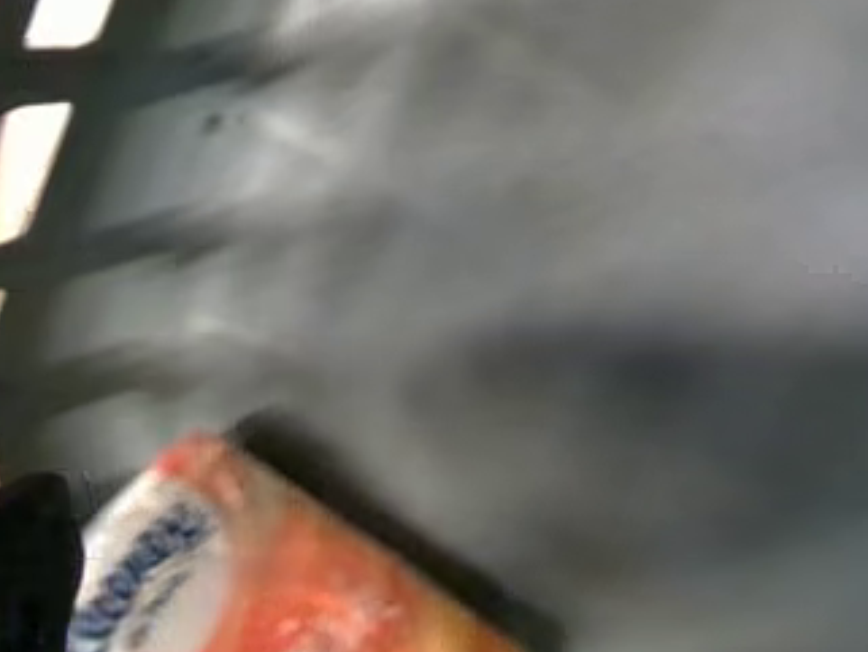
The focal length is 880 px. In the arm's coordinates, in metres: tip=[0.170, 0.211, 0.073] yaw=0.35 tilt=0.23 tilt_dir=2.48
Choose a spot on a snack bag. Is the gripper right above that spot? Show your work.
Snack bag: at (247, 604)
Going straight down, the gripper lands at: (548, 334)
Offset right in the image: about -0.045 m
Offset up in the image: about -0.038 m
Image right, in the arm's axes = (cos(yaw), sin(yaw)) = (cos(0.35), sin(0.35)) = (0.939, 0.343)
Image up, in the arm's axes = (-sin(yaw), cos(yaw)) = (-0.343, 0.939)
Move = offset right * image right + offset up * image up = -0.045 * (0.939, 0.343) + (-0.038) * (-0.343, 0.939) = (-0.029, -0.051) m
Goal = tip + move = (0.170, 0.211) + (-0.029, -0.051) = (0.141, 0.160) m
Distance to move = sqrt((-0.029)^2 + (-0.051)^2) = 0.059 m
Lined up (within 0.02 m)? 0.059 >= 0.02, so no
